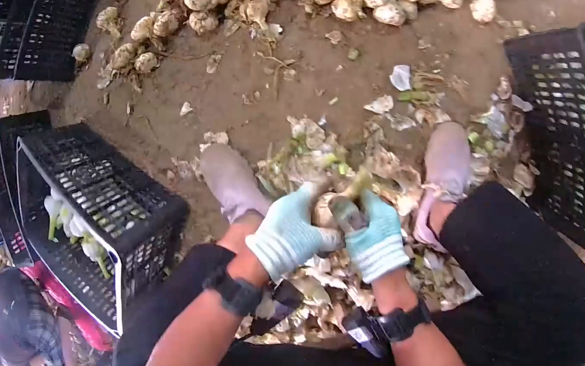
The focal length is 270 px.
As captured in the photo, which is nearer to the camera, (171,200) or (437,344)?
(437,344)

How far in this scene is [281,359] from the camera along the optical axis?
1.602 feet

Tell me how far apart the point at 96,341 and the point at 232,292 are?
3.640 ft

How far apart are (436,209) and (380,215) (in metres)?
0.209

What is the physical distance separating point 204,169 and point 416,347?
0.445 m

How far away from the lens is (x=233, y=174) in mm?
469

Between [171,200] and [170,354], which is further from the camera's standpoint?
[171,200]

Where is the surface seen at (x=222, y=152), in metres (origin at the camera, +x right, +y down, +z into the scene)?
(-0.131, -0.056, 0.483)

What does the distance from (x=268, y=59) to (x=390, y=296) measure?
0.430 meters

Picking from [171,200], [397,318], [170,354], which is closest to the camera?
[170,354]

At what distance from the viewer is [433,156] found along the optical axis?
43.1 centimetres

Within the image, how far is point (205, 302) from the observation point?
23.9 cm

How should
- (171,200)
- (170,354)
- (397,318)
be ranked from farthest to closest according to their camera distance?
(171,200) → (397,318) → (170,354)

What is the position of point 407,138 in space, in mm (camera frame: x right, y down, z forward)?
(209, -83, 455)

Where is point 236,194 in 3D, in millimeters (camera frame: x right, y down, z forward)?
(-98, 20, 463)

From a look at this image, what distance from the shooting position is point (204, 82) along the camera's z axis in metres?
0.487

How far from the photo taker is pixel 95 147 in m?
0.522

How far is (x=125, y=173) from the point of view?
0.522m

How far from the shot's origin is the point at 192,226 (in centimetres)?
56.4

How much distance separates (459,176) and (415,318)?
0.286 m

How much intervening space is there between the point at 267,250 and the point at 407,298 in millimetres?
155

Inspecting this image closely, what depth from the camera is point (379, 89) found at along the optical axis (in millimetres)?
442
